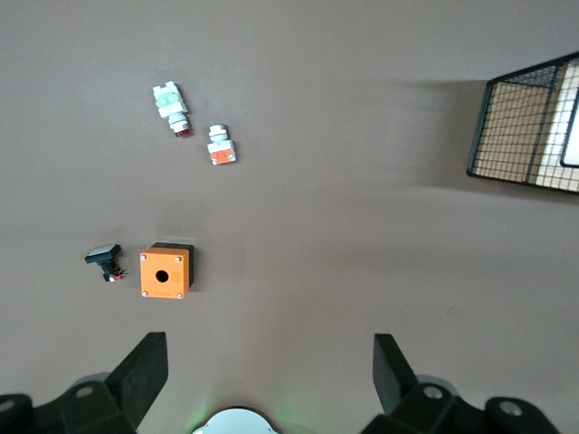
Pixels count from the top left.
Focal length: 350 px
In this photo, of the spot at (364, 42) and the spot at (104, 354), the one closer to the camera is the spot at (364, 42).
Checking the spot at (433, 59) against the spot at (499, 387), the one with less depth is the spot at (433, 59).
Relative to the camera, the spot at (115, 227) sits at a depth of 62.4 cm.
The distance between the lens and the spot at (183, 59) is 56.2 cm.
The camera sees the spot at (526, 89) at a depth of 54.0 cm.
